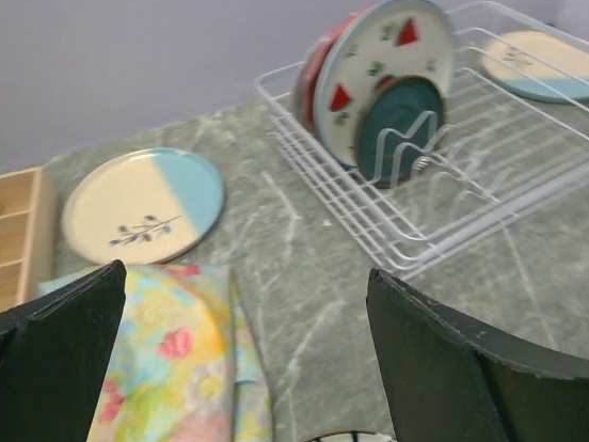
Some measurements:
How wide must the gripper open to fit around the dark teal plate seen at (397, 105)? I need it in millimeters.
136 millimeters

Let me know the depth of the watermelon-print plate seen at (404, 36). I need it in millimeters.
484 millimeters

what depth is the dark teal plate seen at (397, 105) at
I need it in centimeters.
49.7 centimeters

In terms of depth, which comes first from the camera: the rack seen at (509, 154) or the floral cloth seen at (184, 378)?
the floral cloth

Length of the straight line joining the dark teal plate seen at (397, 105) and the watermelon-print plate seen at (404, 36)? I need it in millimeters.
78 millimeters

